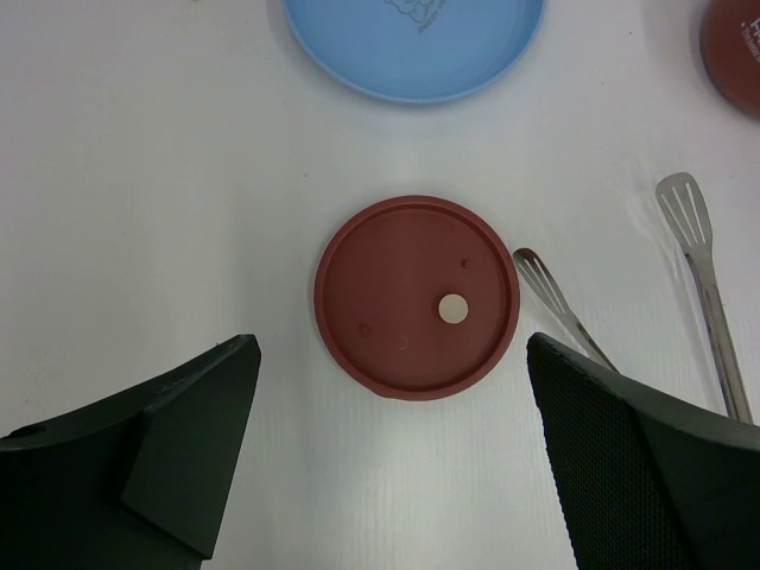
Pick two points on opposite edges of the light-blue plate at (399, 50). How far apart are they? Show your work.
True span ≈ 16.2 cm
Edges: (306, 51), (524, 51)
Span in the image = 524 - 306 = 218 px
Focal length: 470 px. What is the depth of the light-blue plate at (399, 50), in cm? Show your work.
Depth = focal length · true span / span in the image = 470 · 16.2 / 218 = 34.9 cm
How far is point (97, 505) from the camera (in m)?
0.071
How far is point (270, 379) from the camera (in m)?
0.322
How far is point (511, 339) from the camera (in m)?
0.324
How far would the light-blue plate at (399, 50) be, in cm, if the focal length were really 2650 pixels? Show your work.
Depth = focal length · true span / span in the image = 2650 · 16.2 / 218 = 196.9 cm
